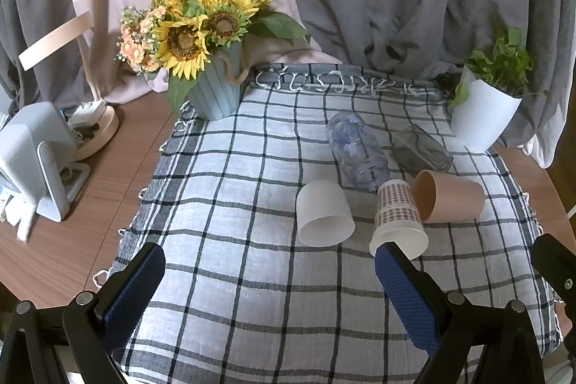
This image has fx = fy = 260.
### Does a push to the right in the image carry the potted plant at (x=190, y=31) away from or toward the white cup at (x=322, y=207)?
Toward.

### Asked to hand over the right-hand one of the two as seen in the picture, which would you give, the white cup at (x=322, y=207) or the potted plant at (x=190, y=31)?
The white cup.

